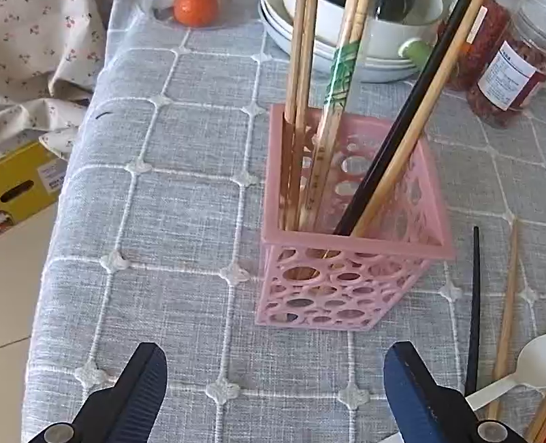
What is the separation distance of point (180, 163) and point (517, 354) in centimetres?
27.1

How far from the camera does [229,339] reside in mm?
228

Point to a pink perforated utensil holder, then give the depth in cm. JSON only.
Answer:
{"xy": [352, 254], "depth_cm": 16.6}

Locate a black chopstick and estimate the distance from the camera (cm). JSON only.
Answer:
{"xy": [476, 308], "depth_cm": 25.5}

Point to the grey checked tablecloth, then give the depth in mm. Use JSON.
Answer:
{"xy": [182, 206], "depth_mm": 268}

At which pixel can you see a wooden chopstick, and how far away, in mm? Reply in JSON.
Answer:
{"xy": [508, 308], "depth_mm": 256}

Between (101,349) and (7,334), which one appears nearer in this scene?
(101,349)

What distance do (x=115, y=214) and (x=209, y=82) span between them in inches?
5.67

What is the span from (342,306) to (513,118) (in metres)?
0.294

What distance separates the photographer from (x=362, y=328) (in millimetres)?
237

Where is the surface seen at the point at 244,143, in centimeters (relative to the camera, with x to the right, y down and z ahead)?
(-2.1, -5.7, 30.4)

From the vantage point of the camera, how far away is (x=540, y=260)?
290 mm

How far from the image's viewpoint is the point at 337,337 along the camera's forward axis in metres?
0.238

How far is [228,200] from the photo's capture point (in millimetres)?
275

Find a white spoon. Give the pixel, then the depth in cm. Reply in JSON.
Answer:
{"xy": [536, 366], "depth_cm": 22.7}

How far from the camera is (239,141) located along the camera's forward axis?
305mm

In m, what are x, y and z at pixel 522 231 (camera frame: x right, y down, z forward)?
(0.207, 0.006, 0.304)

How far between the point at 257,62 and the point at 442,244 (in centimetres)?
26.3

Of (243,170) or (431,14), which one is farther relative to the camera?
(431,14)

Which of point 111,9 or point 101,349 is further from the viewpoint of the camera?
point 111,9

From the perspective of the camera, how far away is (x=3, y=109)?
1.501 ft

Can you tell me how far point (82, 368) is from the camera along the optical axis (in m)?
0.204
